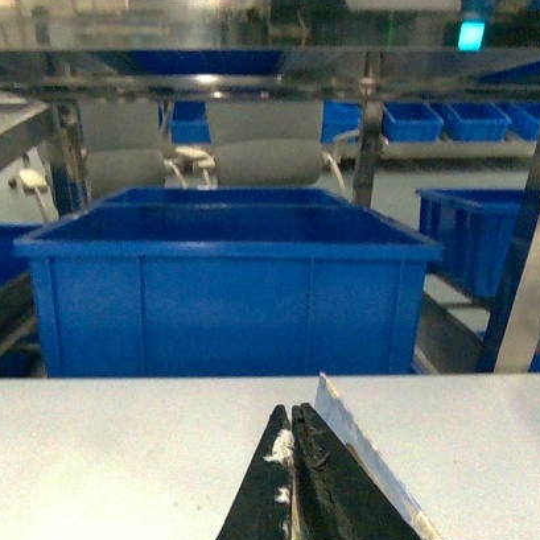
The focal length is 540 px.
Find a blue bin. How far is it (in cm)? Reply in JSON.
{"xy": [156, 279], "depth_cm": 58.8}
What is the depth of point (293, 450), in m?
0.090
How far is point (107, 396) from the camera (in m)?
0.527
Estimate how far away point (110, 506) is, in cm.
41.2
